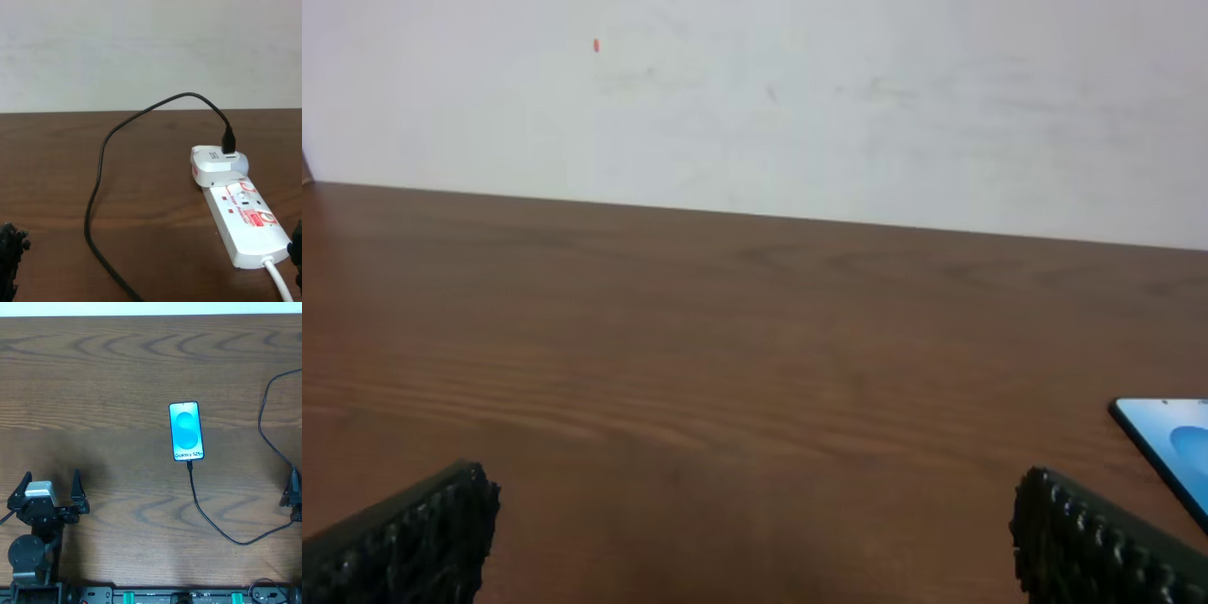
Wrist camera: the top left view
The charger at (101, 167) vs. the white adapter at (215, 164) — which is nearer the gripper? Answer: The white adapter
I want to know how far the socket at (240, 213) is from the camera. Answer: 311 mm
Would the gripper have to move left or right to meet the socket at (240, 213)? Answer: Right
